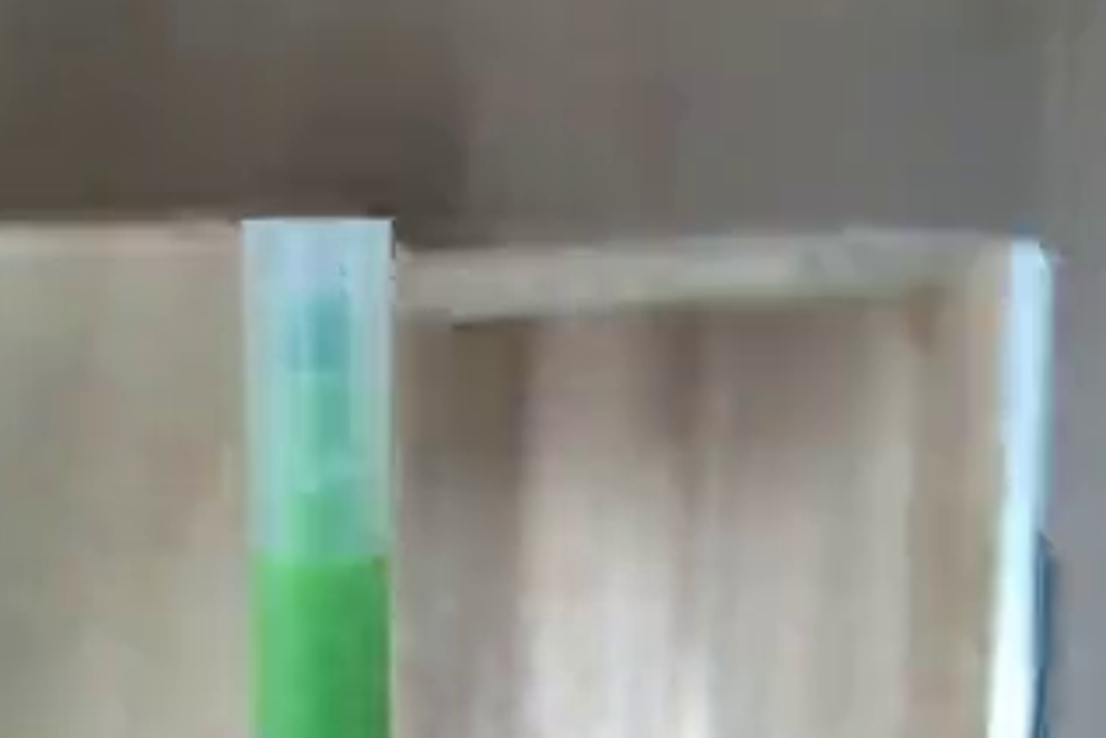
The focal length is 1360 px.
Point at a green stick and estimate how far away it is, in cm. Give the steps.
Location: (313, 267)
Edge pixels: (257, 724), (386, 724)
Apparent size = 386 - 257 = 129 px
Physical size ~ 1.3 cm
Depth = focal length * physical size / apparent size = 1360 * 1.3 / 129 = 13.7 cm
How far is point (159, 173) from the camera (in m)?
0.42
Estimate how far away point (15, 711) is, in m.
0.24
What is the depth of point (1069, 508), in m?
0.50
